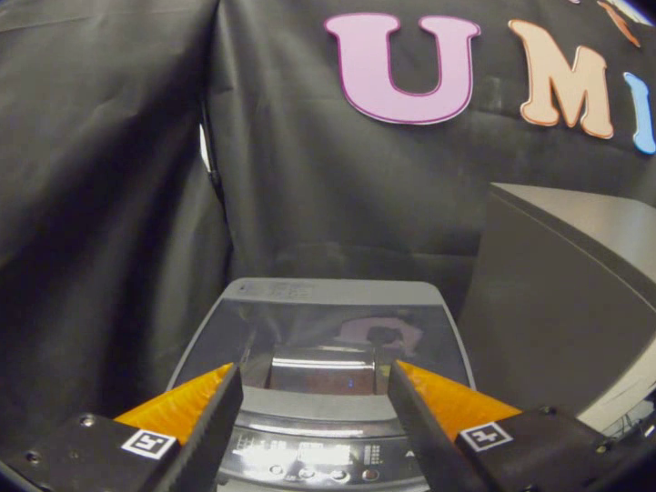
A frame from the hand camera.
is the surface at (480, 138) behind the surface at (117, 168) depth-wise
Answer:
Yes.
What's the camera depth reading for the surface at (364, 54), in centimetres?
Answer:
Close to 33.5 centimeters.
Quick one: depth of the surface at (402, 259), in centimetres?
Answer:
Roughly 48.4 centimeters.
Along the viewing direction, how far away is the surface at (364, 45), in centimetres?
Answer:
Around 32.6 centimeters.
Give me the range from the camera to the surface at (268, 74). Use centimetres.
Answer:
About 36.6 centimeters from the camera.
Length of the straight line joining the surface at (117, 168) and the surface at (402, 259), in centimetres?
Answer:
Approximately 45.0 centimeters.
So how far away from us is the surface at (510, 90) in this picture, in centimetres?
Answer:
Close to 35.9 centimeters.
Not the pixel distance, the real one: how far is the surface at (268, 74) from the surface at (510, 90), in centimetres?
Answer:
My estimate is 39.0 centimeters.
